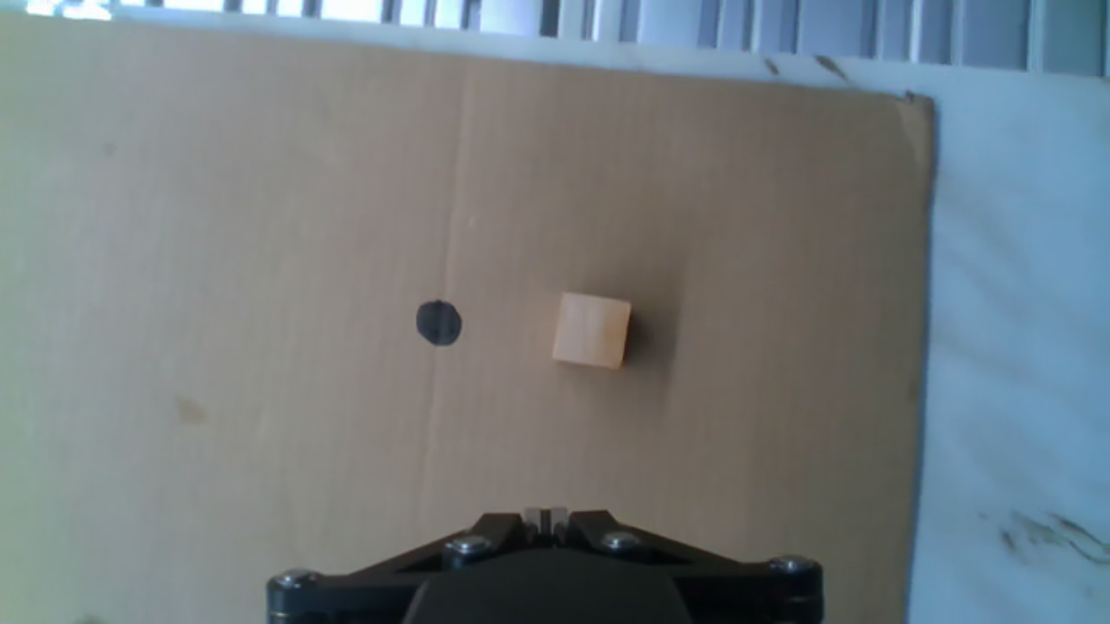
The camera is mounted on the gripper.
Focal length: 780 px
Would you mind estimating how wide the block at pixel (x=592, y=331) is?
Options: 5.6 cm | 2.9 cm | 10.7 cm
2.9 cm
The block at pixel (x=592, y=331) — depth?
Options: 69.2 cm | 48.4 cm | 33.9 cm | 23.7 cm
33.9 cm
